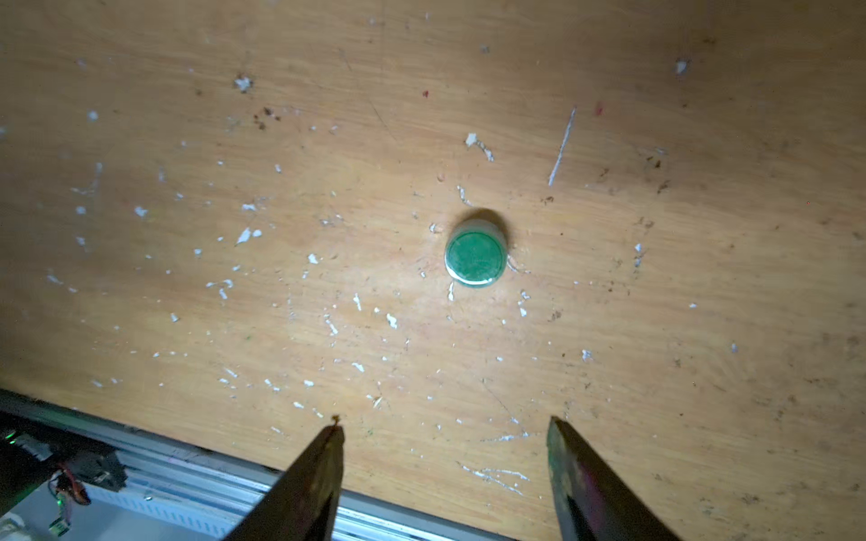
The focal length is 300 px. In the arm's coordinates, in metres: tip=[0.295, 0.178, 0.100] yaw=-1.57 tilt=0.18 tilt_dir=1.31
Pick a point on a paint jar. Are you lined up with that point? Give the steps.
Paint jar: at (476, 249)
Spot straight below the gripper: (466, 294)
Offset right in the picture ≈ 0.004 m
Offset up in the picture ≈ 0.031 m
Picture right, in the arm's axes = (cos(yaw), sin(yaw)) = (cos(-1.57), sin(-1.57)) = (0.001, -1.000)
Picture up, in the arm's axes = (-sin(yaw), cos(yaw)) = (1.000, 0.001)
Move = offset right * picture right + offset up * picture up = 0.004 * (0.001, -1.000) + 0.031 * (1.000, 0.001) = (0.031, -0.004) m
Target = tip + move = (0.295, 0.178) + (0.031, -0.004) = (0.326, 0.174) m
Distance to move = sqrt(0.031^2 + (-0.004)^2) = 0.031 m
Lined up (within 0.02 m)? 0.031 >= 0.02, so no
